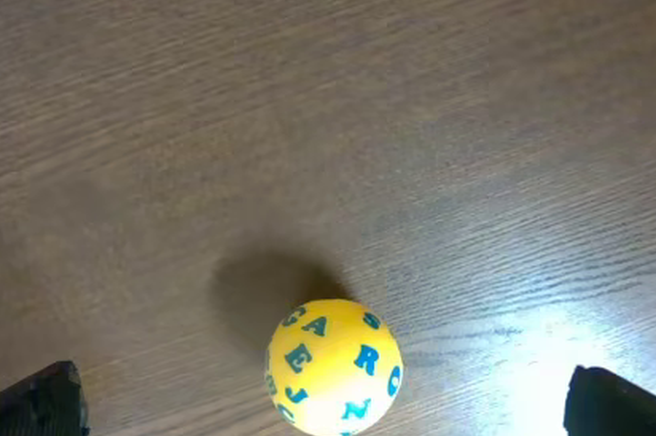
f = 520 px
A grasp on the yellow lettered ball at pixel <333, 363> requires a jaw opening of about 6.1 cm.
